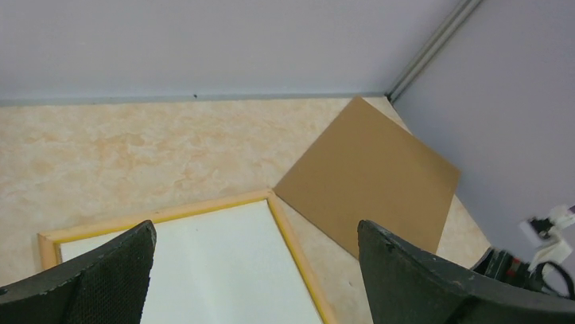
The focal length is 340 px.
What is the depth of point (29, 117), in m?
0.514
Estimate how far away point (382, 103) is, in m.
0.871
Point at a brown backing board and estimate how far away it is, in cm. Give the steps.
Pixel: (369, 174)
Endpoints: (314, 142), (439, 238)
Size in the image = √((439 − 314)² + (238 − 142)²) = 158 px
True size ≈ 30.5 cm
Depth = focal length × true size ÷ size in the image = 340 × 30.5 ÷ 158 = 65.6 cm
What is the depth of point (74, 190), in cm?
47.4
